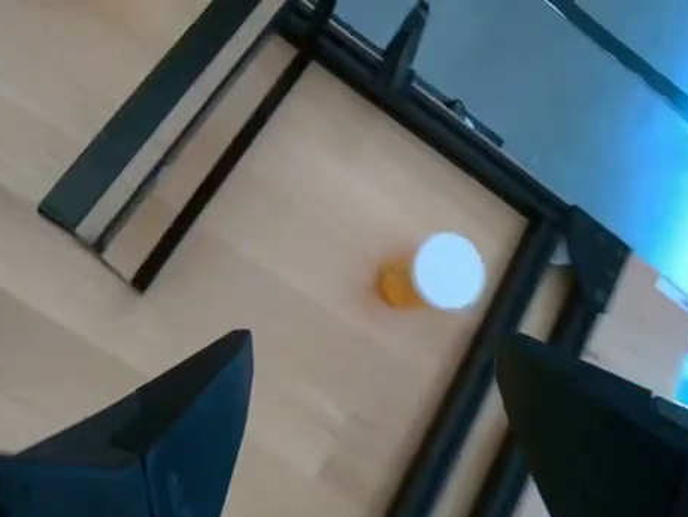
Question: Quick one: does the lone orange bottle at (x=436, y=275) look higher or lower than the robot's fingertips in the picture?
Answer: The lone orange bottle at (x=436, y=275) is higher in the picture.

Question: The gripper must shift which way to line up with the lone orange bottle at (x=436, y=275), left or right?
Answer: Confirmed: right.

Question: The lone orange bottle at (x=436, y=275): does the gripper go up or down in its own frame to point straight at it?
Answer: Move down.

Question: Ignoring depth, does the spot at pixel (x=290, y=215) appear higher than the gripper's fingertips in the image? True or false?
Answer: True.

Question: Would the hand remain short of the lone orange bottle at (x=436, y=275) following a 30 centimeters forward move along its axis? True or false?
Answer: false

